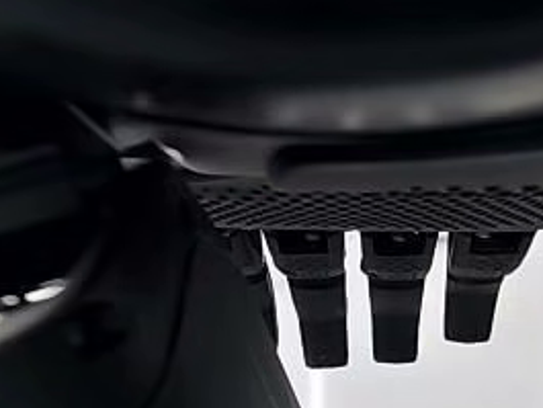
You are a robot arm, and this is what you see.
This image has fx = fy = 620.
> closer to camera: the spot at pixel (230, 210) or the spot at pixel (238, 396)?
the spot at pixel (238, 396)
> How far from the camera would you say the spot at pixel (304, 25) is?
5.6 cm
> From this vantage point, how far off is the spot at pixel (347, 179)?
6.8 cm
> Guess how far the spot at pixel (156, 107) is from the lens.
6.1 cm
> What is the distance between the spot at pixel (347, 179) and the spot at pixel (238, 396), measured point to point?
2.6 cm
